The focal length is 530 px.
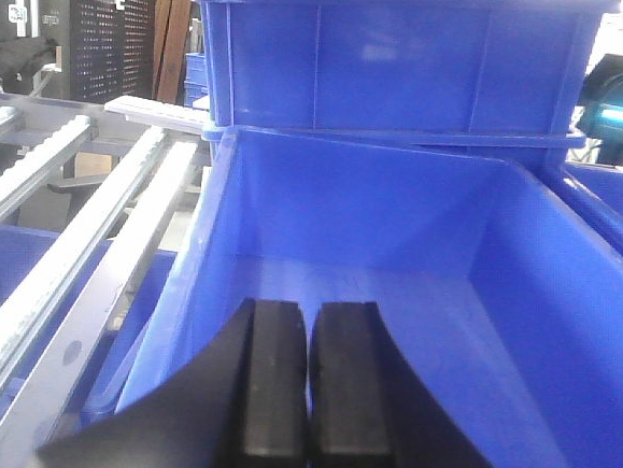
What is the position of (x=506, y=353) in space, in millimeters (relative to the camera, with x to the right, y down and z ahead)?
(205, 126, 578)

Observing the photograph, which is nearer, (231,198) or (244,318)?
(244,318)

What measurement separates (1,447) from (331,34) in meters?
0.489

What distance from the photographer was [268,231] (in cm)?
64.2

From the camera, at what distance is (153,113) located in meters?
0.972

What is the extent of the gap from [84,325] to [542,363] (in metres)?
0.429

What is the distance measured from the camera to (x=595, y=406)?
439mm

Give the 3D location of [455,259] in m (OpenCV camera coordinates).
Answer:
(0.181, 0.032, 0.678)

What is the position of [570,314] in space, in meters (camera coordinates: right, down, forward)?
(0.226, 0.070, 0.479)

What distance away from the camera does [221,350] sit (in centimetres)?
9.8

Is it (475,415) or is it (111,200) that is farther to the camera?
(111,200)

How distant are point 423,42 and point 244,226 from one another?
293mm

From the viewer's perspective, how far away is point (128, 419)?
7.3 centimetres

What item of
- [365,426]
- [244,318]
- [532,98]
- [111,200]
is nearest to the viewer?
[365,426]

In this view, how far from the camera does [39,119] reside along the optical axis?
102.4 centimetres

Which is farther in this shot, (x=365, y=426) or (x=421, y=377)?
(x=421, y=377)

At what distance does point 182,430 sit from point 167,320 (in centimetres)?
23.6

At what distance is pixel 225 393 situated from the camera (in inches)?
3.23

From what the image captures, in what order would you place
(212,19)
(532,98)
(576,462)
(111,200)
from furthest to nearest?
(111,200)
(532,98)
(212,19)
(576,462)

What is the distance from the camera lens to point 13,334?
1.669 ft

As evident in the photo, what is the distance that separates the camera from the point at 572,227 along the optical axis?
1.584 ft

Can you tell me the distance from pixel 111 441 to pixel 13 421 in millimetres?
396

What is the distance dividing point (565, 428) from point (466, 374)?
3.88 inches
